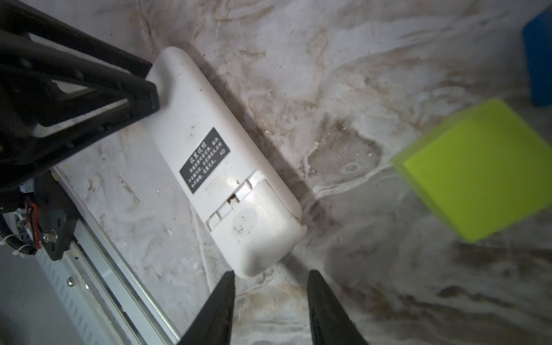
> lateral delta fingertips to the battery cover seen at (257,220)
Left 6 mm.
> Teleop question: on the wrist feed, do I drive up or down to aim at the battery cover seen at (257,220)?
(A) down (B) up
B
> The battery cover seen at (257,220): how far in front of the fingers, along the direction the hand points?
17 mm.
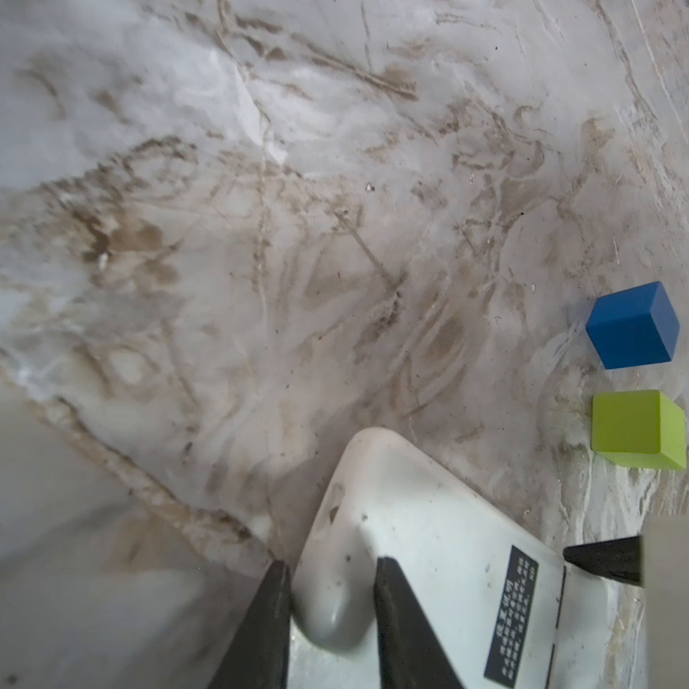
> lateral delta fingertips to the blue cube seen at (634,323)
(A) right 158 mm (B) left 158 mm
A
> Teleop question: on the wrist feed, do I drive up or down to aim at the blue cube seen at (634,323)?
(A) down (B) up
B
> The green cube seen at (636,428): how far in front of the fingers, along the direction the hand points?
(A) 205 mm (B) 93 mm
B
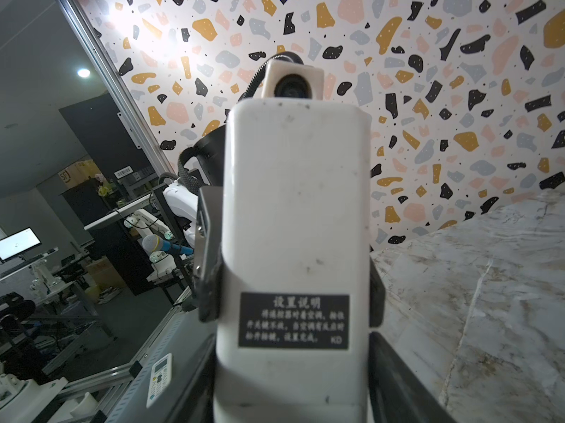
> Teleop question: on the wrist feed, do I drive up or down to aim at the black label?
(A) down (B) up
B
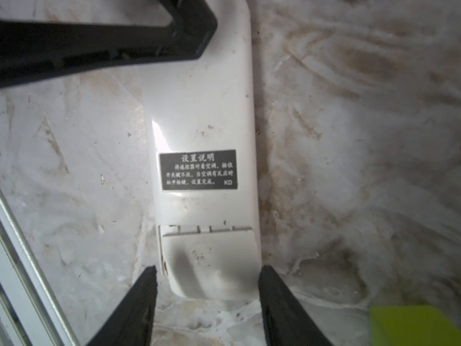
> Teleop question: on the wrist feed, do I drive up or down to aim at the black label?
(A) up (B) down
A
